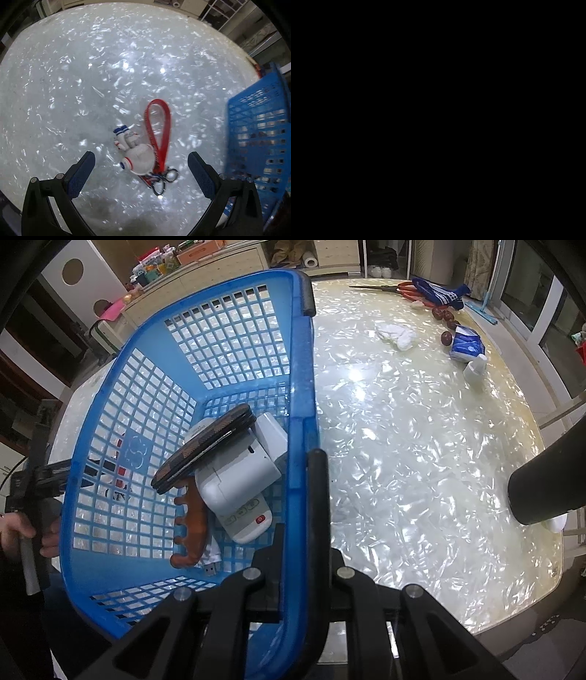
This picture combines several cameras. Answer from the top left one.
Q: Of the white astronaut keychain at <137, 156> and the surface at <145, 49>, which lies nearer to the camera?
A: white astronaut keychain at <137, 156>
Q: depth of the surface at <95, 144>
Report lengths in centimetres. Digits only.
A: 12
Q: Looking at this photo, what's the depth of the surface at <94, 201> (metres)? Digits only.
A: 0.11
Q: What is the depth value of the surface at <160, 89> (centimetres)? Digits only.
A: 15
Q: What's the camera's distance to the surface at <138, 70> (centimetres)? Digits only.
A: 15
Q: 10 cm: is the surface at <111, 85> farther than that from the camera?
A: yes
